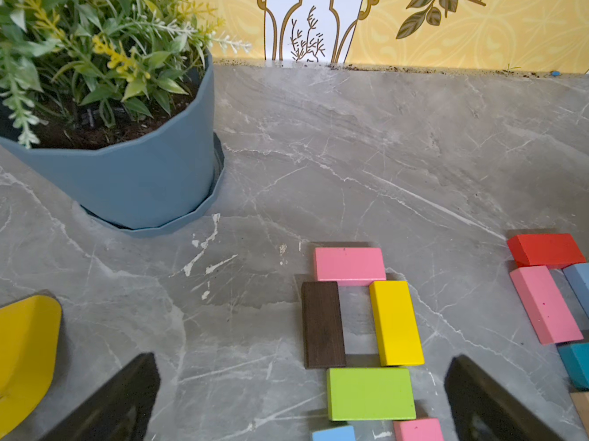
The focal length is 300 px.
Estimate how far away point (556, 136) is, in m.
0.394
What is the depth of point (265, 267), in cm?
26.2
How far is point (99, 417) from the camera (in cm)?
7.0
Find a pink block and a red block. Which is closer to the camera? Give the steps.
Pink block: pixel (546, 308), depth ≈ 25.8 cm
Red block: pixel (552, 251), depth ≈ 28.6 cm
Comparison: 25.8 < 28.6
Closer to the camera: pink block
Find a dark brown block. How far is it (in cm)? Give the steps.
Pixel: (319, 293)
Edge pixels: (303, 325), (341, 323)
Size in pixels = √((341 - 303)² + (325 - 323)²) = 38 px
Physical size ≈ 3.0 cm
Depth = focal length · physical size / size in pixels = 300 · 3.0 / 38 = 23.7 cm
